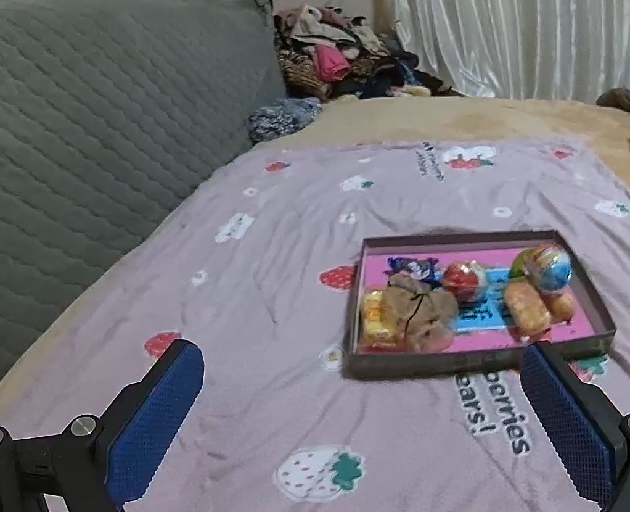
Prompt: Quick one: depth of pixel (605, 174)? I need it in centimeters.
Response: 66.5 cm

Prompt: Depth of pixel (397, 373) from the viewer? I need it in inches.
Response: 15.2 in

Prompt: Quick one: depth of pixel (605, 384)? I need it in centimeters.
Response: 29.8 cm

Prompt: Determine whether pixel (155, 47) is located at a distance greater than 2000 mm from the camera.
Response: no

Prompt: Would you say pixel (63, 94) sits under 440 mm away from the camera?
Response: no

